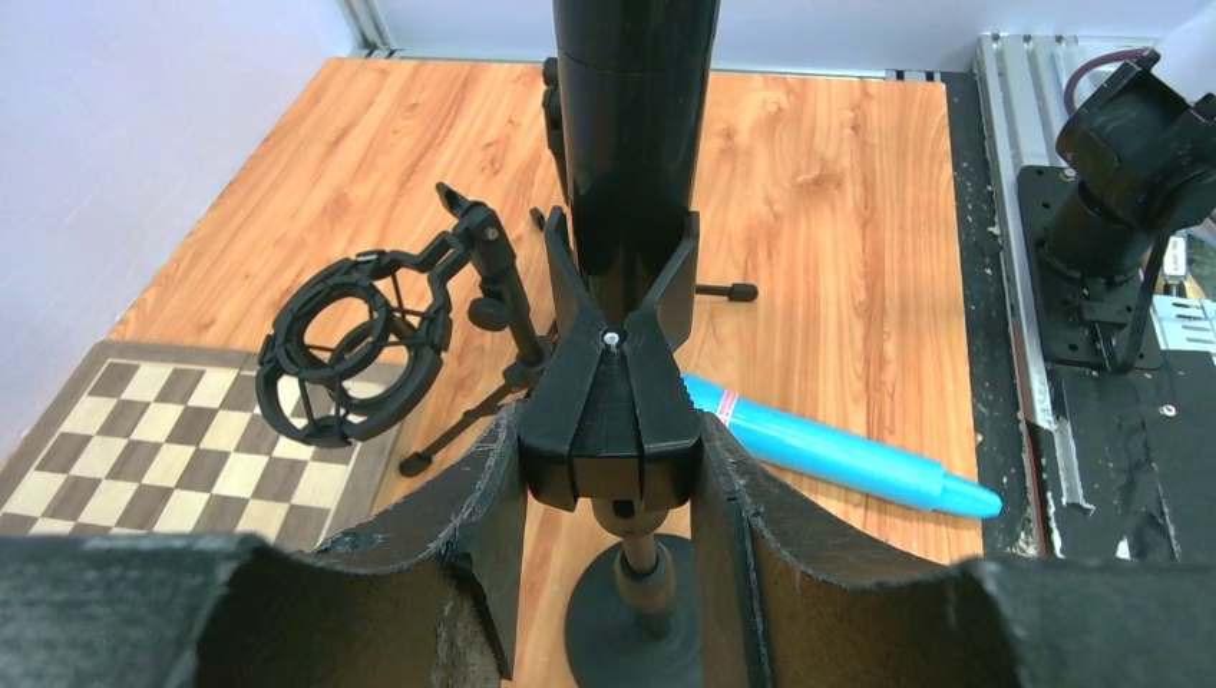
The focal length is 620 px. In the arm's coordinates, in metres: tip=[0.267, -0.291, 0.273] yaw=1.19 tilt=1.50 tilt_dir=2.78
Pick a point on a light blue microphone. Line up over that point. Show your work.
Light blue microphone: pixel (787, 440)
Where the gripper would land: (613, 422)
Offset right in the picture ≈ 0.074 m
Offset up in the picture ≈ 0.106 m (measured in the arm's xy plane; from this camera angle, the point appears below the landing spot)
Picture right, in the arm's axes = (cos(yaw), sin(yaw)) = (cos(1.19), sin(1.19)) = (0.372, 0.928)
Picture up, in the arm's axes = (-sin(yaw), cos(yaw)) = (-0.928, 0.372)
Move = offset right × picture right + offset up × picture up = 0.074 × (0.372, 0.928) + 0.106 × (-0.928, 0.372) = (-0.071, 0.108) m
Goal = tip + move = (0.267, -0.291) + (-0.071, 0.108) = (0.196, -0.183) m
Length of the move = √((-0.071)² + 0.108²) = 0.129 m
Lined up already (within 0.02 m)? 0.129 ≥ 0.02, so no
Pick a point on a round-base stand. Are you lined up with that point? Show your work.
Round-base stand: pixel (618, 655)
Where the gripper would land: (613, 422)
Offset right in the picture ≈ -0.034 m
Offset up in the picture ≈ -0.014 m
Picture right, in the arm's axes = (cos(yaw), sin(yaw)) = (cos(1.19), sin(1.19)) = (0.372, 0.928)
Picture up, in the arm's axes = (-sin(yaw), cos(yaw)) = (-0.928, 0.372)
Move = offset right × picture right + offset up × picture up = -0.034 × (0.372, 0.928) + (-0.014) × (-0.928, 0.372) = (0.000, -0.037) m
Goal = tip + move = (0.267, -0.291) + (0.000, -0.037) = (0.267, -0.328) m
Length of the move = √(0.000² + (-0.037)²) = 0.037 m
Lined up (within 0.02 m)? 0.037 ≥ 0.02, so no
